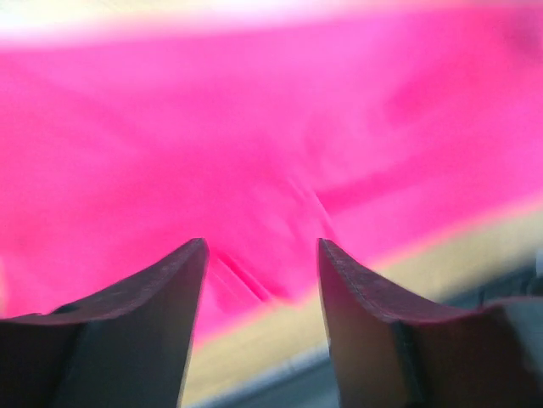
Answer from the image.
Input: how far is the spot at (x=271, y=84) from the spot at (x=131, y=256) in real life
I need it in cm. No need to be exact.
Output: 15
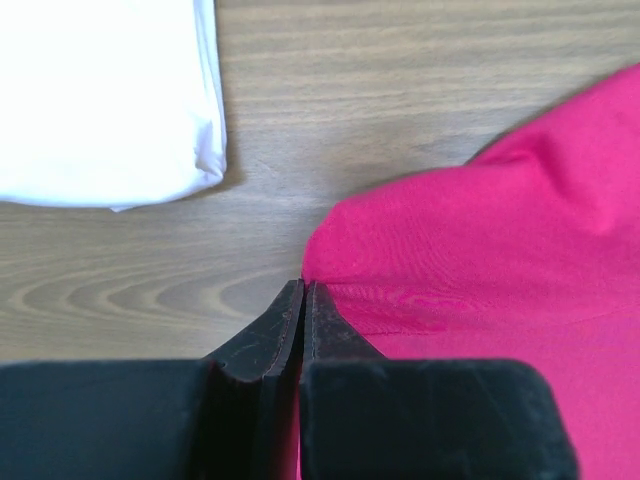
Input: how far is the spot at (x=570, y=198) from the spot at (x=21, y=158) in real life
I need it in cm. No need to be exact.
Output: 26
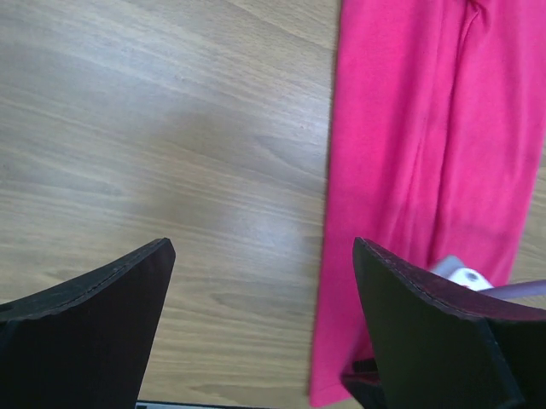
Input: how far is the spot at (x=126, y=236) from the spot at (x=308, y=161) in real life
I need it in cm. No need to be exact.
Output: 15
